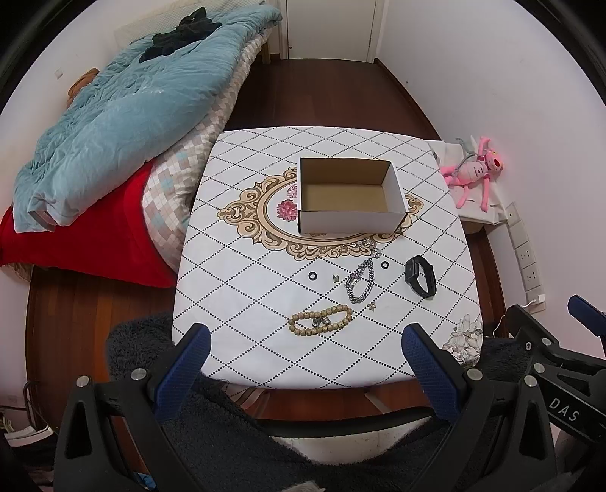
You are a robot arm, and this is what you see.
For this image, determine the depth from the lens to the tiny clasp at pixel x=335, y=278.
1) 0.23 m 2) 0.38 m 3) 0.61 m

2)

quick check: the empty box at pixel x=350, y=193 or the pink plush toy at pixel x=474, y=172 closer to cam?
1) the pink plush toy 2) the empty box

2)

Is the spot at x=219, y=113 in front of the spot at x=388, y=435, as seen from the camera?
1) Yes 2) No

2)

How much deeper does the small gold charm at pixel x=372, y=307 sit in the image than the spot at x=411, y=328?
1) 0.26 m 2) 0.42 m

1)

